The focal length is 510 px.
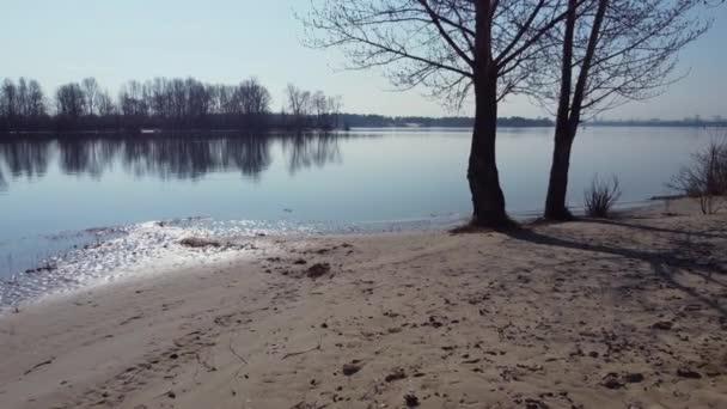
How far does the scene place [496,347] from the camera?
435 cm

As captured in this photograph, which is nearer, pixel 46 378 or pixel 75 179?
pixel 46 378

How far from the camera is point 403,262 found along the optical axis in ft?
26.1

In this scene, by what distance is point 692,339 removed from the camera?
428 cm

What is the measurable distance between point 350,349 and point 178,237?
9617 mm

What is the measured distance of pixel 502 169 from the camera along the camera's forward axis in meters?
29.9

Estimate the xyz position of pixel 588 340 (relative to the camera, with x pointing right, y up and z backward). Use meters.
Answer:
(1.91, -1.15, -4.36)

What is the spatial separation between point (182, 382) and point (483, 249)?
5.05 meters

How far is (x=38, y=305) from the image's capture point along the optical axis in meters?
7.71

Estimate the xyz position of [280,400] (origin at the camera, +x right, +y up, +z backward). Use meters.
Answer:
(-0.63, -1.49, -3.91)

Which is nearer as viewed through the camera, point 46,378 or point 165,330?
point 46,378

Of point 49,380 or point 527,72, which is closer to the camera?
point 49,380

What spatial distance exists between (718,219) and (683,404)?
8118 mm

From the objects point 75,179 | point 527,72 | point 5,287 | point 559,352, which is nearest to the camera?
point 559,352

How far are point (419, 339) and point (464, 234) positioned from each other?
5.46m

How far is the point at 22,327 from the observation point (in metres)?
6.77

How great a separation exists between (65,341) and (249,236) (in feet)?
23.5

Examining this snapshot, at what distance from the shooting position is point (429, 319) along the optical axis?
204 inches

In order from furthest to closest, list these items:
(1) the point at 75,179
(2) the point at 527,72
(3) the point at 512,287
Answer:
(1) the point at 75,179 → (2) the point at 527,72 → (3) the point at 512,287

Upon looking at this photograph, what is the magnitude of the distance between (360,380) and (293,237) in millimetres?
9133

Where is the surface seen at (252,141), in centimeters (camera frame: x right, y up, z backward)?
(-1505, 854, -6988)

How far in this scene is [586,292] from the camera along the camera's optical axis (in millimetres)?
5578

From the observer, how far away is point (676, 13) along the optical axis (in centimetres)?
1008
